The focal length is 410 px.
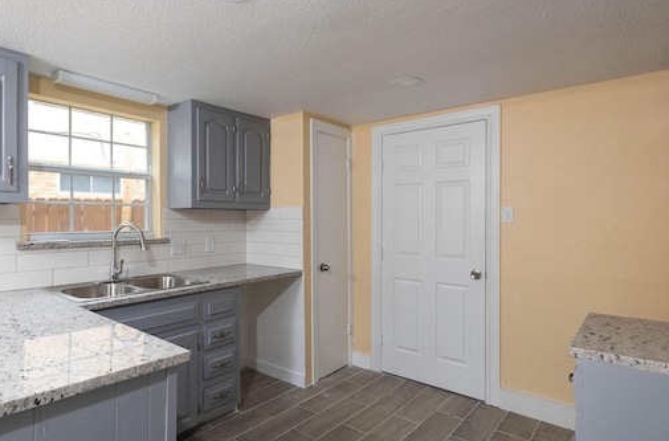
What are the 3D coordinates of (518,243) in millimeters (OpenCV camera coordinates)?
(1234, 161, 2904)

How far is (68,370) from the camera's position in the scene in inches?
39.7

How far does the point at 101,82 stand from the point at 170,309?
4.61 ft

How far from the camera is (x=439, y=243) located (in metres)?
3.21

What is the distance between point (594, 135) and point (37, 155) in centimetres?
336

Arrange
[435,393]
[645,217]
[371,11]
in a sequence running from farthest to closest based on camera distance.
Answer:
[435,393]
[645,217]
[371,11]

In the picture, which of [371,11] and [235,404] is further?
[235,404]

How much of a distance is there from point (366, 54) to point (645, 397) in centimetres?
183

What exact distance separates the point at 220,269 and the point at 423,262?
5.23ft

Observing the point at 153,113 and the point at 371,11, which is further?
the point at 153,113

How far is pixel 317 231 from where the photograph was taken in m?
3.29

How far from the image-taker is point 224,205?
303 centimetres

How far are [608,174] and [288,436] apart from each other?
247 centimetres

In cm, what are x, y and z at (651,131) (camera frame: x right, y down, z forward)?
(176, -49, 250)

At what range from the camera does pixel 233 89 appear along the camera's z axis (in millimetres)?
2652

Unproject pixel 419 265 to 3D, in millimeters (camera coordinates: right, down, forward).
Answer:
(657, 362, 3301)

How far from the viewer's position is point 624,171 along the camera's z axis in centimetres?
258

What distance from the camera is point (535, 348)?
111 inches

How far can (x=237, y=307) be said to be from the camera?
8.71ft

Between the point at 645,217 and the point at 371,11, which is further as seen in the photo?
the point at 645,217

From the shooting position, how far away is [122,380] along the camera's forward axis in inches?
41.2

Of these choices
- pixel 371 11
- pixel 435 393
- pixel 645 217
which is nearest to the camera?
pixel 371 11

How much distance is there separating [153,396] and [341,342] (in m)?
2.52
